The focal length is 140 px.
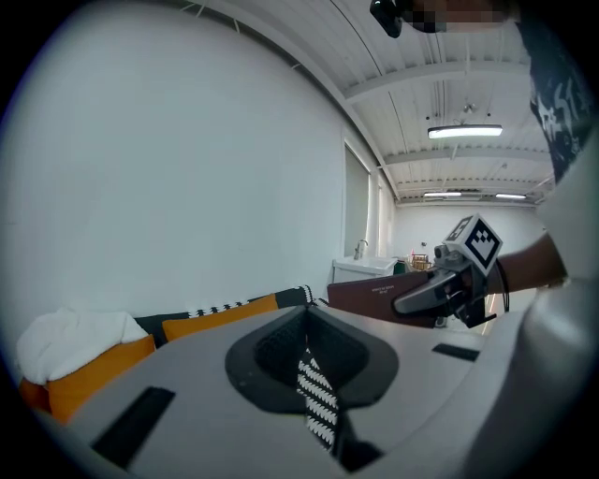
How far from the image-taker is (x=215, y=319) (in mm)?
475

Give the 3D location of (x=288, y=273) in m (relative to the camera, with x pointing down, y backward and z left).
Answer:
(0.238, -0.954, 0.085)

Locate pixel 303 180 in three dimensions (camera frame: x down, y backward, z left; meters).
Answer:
(-0.454, -1.036, -0.020)

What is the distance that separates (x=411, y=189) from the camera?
3.942 m

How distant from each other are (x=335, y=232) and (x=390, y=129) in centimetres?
221.3

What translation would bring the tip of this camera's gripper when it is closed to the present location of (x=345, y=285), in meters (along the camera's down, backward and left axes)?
(0.019, -0.097, -0.061)

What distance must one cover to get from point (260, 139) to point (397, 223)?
5889 mm

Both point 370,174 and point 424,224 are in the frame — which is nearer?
point 370,174

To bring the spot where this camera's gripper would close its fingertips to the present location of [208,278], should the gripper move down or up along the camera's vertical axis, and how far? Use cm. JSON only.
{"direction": "down", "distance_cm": 13.0}

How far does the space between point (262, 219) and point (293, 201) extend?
285 millimetres

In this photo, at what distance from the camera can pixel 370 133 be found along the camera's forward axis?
78.89 inches

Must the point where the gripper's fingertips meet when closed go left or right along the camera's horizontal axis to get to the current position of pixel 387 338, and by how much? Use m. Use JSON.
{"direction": "right", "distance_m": 0.032}

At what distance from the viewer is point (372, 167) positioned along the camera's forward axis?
9.003 ft

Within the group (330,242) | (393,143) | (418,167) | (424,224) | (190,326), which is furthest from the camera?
(424,224)

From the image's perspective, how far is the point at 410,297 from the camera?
15.7 centimetres

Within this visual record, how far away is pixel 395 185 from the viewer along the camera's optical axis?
3.947 metres

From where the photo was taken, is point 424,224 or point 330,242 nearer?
point 330,242

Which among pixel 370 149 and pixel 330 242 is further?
pixel 370 149

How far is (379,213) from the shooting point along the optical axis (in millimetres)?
3006

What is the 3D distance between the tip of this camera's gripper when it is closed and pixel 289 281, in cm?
88.7

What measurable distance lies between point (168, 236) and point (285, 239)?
2.117ft

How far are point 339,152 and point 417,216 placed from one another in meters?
5.197

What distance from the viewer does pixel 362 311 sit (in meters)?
0.190

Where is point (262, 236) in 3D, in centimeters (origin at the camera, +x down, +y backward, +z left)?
(-1.7, -79.5, 22.1)

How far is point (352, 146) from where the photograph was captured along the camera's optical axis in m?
2.025

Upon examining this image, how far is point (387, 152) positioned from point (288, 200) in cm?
304.9

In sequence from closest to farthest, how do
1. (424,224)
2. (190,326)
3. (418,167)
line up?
(190,326) → (418,167) → (424,224)
